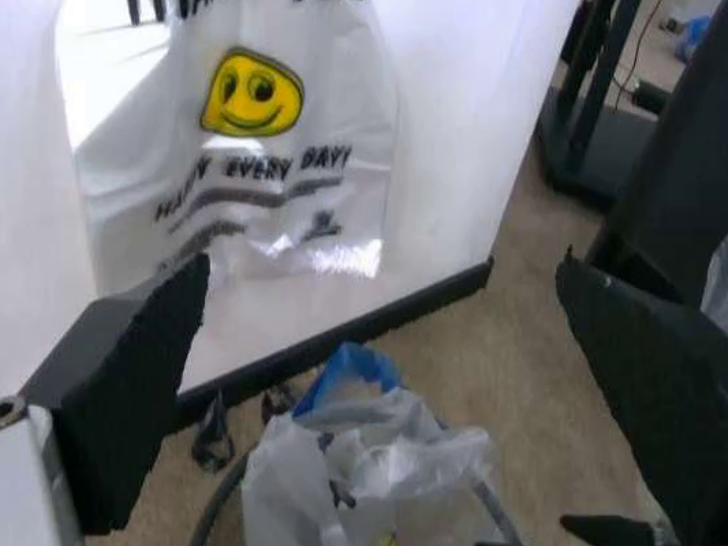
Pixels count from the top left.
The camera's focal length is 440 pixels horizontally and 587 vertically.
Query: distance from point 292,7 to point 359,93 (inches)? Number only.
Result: 3.7
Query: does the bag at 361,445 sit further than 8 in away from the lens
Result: Yes.
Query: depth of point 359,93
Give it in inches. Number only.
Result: 17.1
